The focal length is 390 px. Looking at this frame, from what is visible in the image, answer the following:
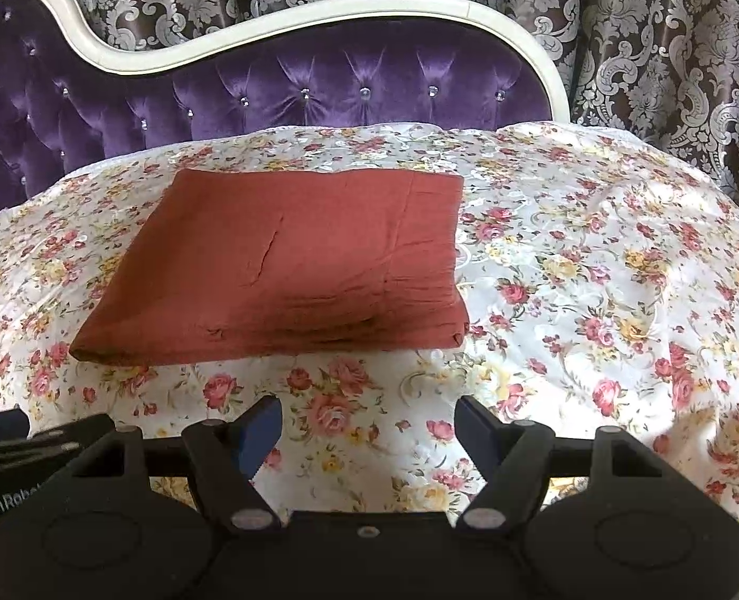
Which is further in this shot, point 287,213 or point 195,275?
point 287,213

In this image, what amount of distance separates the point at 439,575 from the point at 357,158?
45.3 cm

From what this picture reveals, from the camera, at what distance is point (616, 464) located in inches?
2.89

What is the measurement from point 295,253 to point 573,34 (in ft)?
1.897

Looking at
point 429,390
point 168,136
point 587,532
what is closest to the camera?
point 587,532

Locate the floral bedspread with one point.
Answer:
[604, 284]

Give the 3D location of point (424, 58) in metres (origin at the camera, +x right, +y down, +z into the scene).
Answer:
(0.077, -0.337, 0.473)

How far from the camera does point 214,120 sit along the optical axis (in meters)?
0.537

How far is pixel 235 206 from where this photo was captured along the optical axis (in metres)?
0.331

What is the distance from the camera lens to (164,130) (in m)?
0.545

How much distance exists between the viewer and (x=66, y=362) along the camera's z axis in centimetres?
25.0

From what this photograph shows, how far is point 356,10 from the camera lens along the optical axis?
1.487 ft

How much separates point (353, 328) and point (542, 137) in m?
0.443

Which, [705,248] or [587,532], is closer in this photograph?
[587,532]

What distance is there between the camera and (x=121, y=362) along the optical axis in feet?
0.805

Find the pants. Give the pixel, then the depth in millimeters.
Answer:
(292,263), 271 millimeters

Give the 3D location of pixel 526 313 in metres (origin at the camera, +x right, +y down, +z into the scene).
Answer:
(0.111, 0.009, 0.264)

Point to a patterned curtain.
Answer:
(683, 63)

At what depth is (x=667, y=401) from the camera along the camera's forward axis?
0.654 ft

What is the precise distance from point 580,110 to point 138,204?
68.1cm
